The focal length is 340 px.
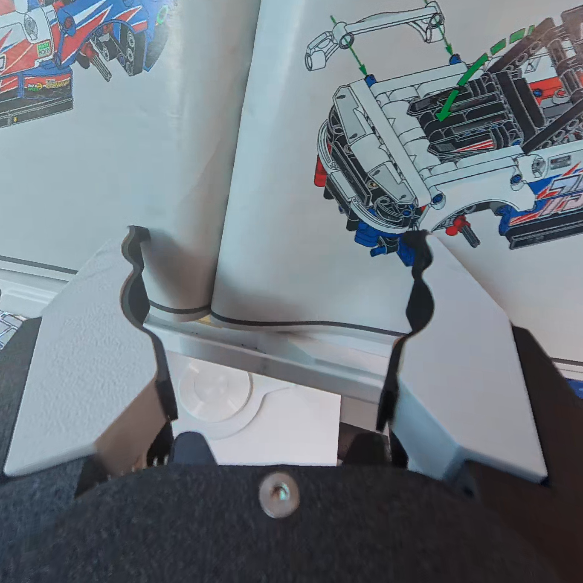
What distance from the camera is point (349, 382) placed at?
15.8cm

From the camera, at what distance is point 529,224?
0.136 m

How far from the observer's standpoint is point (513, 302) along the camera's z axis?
14.8 centimetres

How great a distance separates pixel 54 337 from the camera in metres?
0.080

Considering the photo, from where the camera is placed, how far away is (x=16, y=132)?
5.00 inches

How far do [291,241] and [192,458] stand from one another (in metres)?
0.095

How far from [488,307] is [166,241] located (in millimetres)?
114

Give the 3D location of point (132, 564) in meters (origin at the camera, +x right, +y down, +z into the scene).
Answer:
(-0.020, 0.033, 0.047)

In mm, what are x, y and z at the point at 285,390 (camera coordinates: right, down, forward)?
(-6, 87, 328)

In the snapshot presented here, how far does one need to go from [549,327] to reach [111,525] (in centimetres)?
16.9

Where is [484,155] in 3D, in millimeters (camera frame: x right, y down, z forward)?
(72, -52, 126)

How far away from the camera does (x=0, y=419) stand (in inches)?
2.53

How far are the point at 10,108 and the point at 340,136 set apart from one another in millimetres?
129

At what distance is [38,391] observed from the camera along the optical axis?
6.9cm

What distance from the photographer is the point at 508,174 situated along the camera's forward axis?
12.8 cm

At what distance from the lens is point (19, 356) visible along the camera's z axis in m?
0.075

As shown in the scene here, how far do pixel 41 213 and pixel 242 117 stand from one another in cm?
9.1
